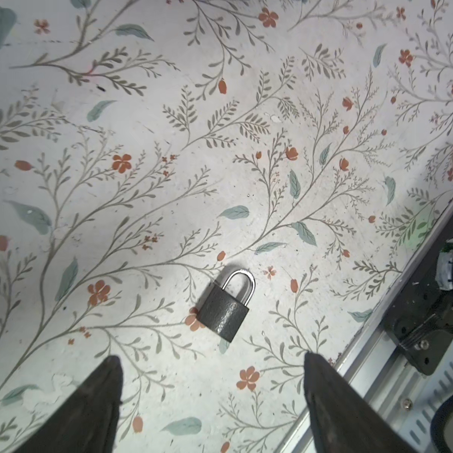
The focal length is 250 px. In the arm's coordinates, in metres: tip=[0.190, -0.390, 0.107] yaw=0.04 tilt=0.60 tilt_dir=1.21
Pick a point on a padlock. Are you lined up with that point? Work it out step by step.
Padlock: at (221, 315)
Going straight down, the gripper lands at: (179, 308)
Gap right in the image ≈ 0.029 m
Gap up in the image ≈ -0.004 m
Image right, in the arm's axes = (cos(yaw), sin(yaw)) = (cos(0.04), sin(0.04)) = (0.999, 0.040)
Image up, in the arm's axes = (-sin(yaw), cos(yaw)) = (-0.040, 0.999)
Move = gap right * image right + gap up * image up = 0.029 * (0.999, 0.040) + (-0.004) * (-0.040, 0.999) = (0.029, -0.003) m
New position = tip + move = (0.190, -0.390) + (0.029, -0.003) = (0.219, -0.393) m
Length of the move = sqrt(0.029^2 + (-0.003)^2) = 0.029 m
Lined up (within 0.02 m)? 0.029 >= 0.02, so no
